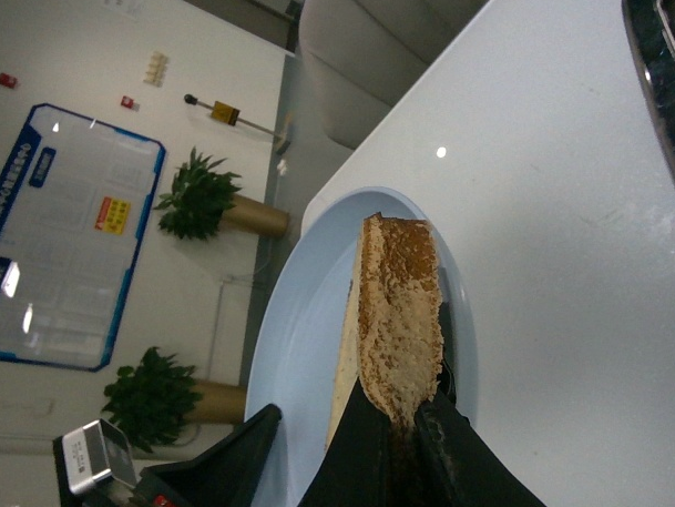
[request] the depth at the plate seen at [296, 346]? Measure in millimetres.
[reply] about 289 mm
[request] depth of the spot at pixel [583, 83]
Measure in millimetres.
[reply] about 439 mm
[request] What distance separates the spot at pixel [72, 463] from the camera? Measure in millimetres.
[reply] about 238 mm
[request] What's the camera's distance to the spot at pixel [551, 433]? Measure in millimetres.
[reply] about 376 mm
[request] What's the z-distance of the spot at pixel [562, 185] from the camera? Measure in millimetres.
[reply] about 431 mm
